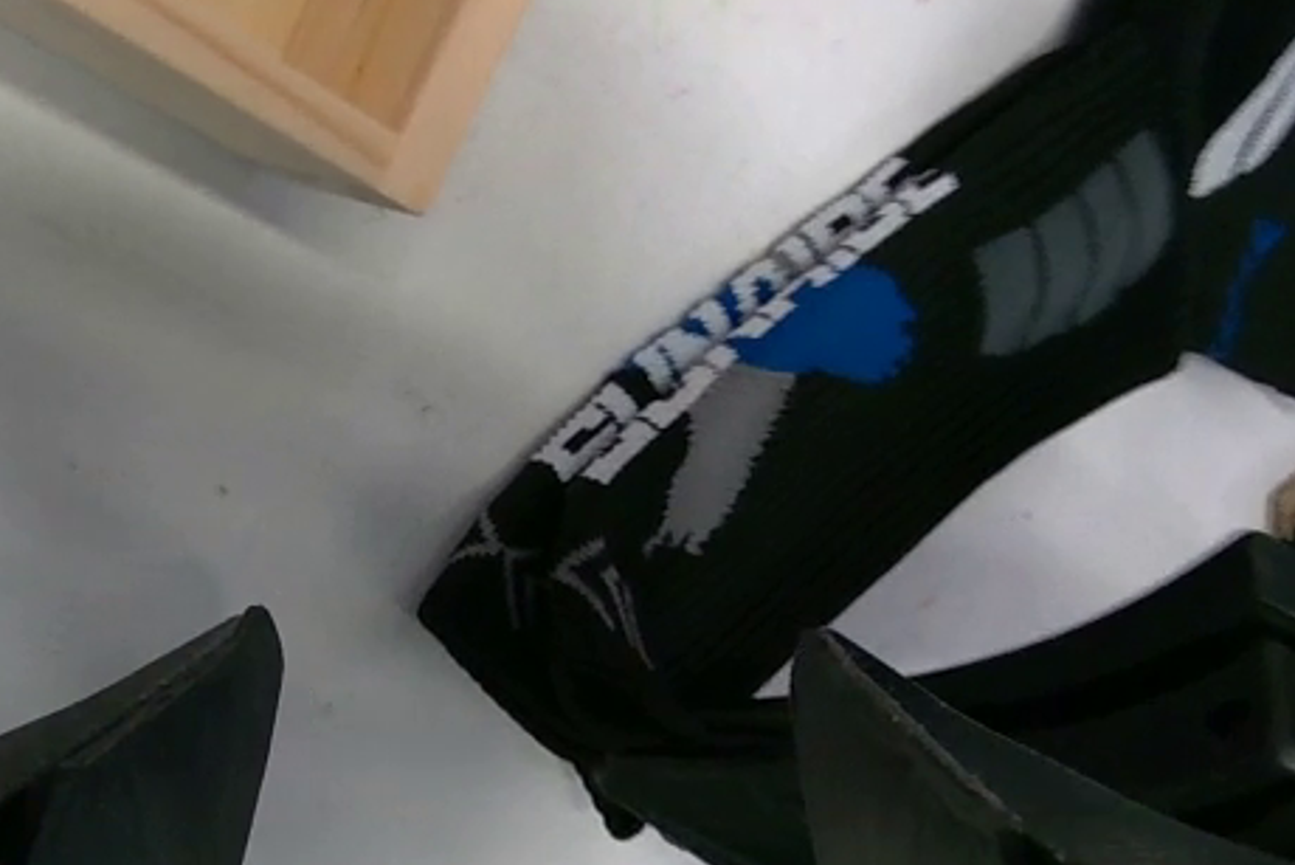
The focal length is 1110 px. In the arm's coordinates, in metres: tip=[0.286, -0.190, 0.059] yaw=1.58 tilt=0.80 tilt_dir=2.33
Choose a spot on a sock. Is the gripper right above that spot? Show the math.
Sock: pixel (1189, 181)
Spot straight below the gripper: (364, 532)
Error right in the image: about 0.201 m
Error up in the image: about 0.052 m
Image right, in the arm's axes = (cos(yaw), sin(yaw)) = (cos(1.58), sin(1.58)) = (-0.009, 1.000)
Image up, in the arm's axes = (-sin(yaw), cos(yaw)) = (-1.000, -0.009)
Move = error right * image right + error up * image up = 0.201 * (-0.009, 1.000) + 0.052 * (-1.000, -0.009) = (-0.054, 0.201) m
Target = tip + move = (0.286, -0.190) + (-0.054, 0.201) = (0.232, 0.011) m
Length of the move = sqrt((-0.054)^2 + 0.201^2) = 0.208 m
Lined up (within 0.02 m)? 0.208 >= 0.02, so no
